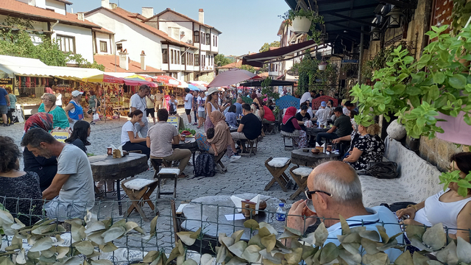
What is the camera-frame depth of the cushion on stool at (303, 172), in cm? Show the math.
Opposite edges: (292, 169), (309, 174)
True size across the view ≈ 30.2 cm
Size in the image = √((309 − 292)² + (174 − 169)²) = 18 px
Focal length ≈ 340 px
Distance = focal length × true size ÷ size in the image = 340 × 30.2 ÷ 18 = 570.4 cm
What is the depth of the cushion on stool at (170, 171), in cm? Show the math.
Opposite edges: (159, 170), (180, 171)
True size across the view ≈ 37.2 cm
Size in the image = √((180 − 159)² + (171 − 170)²) = 21 px
Distance = focal length × true size ÷ size in the image = 340 × 37.2 ÷ 21 = 602.3 cm
